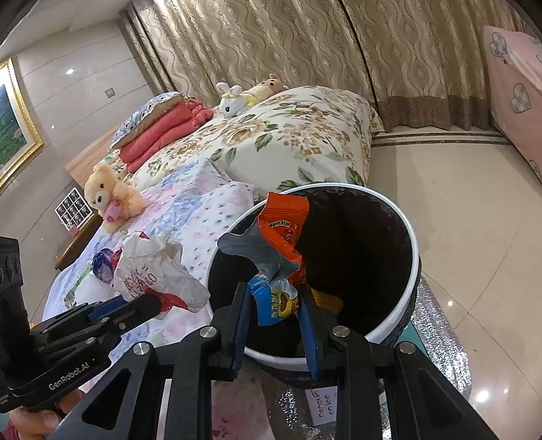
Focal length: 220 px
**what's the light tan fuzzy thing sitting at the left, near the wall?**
a teddy bear

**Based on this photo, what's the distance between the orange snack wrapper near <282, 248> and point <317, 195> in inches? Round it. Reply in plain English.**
Best guess: 6 in.

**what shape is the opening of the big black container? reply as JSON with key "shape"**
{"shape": "round"}

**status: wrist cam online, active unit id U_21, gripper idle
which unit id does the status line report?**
U_21

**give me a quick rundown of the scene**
Looks like a bedroom, with a bed under a leaf-print cover, patterned curtains behind it and a tiled floor on the right. A black gripper is reaching in over a large dark tub with a light rim, and crumpled wrappers are visible in front of it. Soft toys and folded bedding sit further back.

